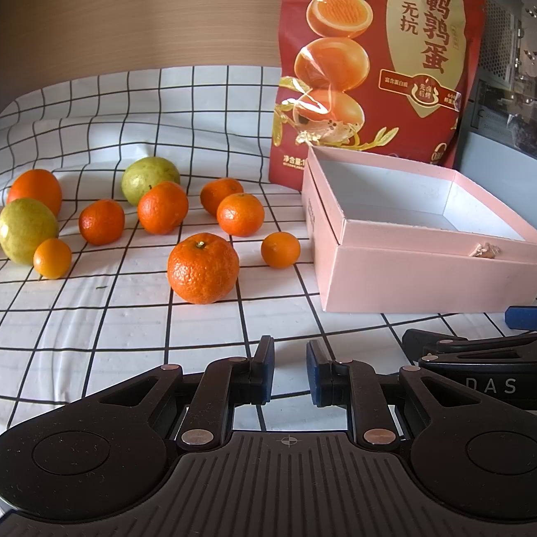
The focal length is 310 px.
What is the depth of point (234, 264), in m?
0.200
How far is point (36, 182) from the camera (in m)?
0.236
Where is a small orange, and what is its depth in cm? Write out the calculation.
Position in the image: (280, 250)
Endpoints: (260, 250), (300, 250)
Size in pixels = 300 - 260 = 40 px
Physical size ≈ 3.1 cm
Depth = focal length × physical size / size in pixels = 310 × 3.1 / 40 = 24.0 cm
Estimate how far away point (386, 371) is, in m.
0.169
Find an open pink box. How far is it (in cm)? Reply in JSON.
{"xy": [431, 281], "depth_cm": 19.3}
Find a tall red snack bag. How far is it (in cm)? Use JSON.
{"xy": [370, 83], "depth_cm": 30.3}
